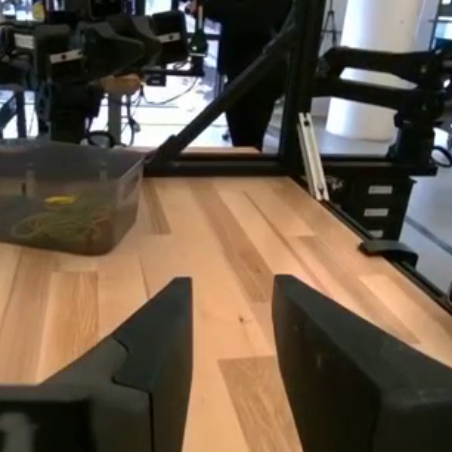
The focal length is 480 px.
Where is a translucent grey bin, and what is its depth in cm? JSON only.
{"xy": [48, 194], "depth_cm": 48.3}
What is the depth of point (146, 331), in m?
0.077
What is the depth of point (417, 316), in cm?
42.3
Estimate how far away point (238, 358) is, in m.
0.362
